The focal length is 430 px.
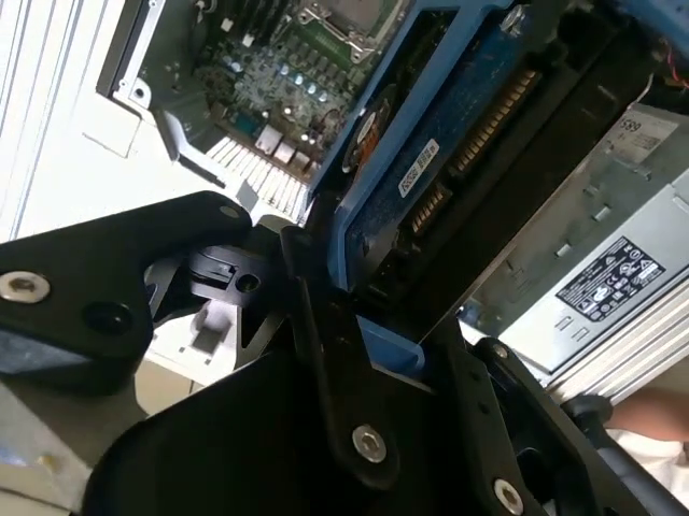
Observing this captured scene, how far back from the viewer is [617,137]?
35.7 cm

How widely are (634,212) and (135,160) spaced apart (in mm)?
387

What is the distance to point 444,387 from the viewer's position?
0.316 ft

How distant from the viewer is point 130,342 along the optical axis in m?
0.066

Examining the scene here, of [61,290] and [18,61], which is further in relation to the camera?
[18,61]

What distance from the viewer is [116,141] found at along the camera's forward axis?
0.910ft

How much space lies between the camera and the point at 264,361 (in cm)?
8.3

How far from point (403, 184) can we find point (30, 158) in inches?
20.14

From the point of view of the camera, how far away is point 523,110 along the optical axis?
88 mm

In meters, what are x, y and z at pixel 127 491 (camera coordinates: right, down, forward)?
(-0.027, 0.029, 0.052)

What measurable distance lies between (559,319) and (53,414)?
35.1cm

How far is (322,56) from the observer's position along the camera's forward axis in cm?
38.5

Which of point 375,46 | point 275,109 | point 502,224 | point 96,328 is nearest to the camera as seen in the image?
point 96,328

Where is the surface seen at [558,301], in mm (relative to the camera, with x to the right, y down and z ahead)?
(168, 36, 330)

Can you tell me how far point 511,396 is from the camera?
10.9cm

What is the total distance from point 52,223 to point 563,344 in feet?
1.831

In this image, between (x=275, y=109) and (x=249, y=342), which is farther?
(x=275, y=109)

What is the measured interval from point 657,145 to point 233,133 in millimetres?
348

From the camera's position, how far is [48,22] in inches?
15.64

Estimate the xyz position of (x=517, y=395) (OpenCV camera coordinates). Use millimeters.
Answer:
(45, 36, 108)

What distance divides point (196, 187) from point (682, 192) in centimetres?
33.8

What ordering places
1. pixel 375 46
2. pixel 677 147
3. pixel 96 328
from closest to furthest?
pixel 96 328 → pixel 677 147 → pixel 375 46

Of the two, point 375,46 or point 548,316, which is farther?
point 375,46
